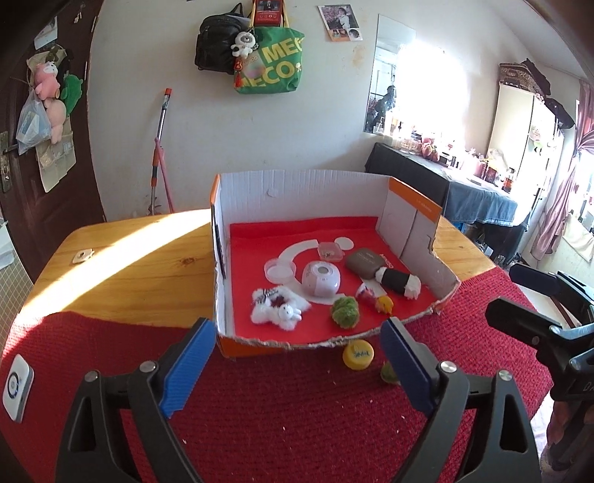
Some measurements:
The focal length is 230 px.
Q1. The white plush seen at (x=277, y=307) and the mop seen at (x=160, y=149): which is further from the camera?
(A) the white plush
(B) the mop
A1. B

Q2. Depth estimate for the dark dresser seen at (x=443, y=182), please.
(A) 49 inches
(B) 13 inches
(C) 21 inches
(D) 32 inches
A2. D

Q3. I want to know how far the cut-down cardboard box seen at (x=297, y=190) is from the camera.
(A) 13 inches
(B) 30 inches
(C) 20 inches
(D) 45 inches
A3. A

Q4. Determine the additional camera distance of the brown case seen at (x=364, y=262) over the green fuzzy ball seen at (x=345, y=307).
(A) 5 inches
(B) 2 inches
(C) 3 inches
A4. C

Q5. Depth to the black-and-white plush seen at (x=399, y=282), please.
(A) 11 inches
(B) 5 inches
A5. A

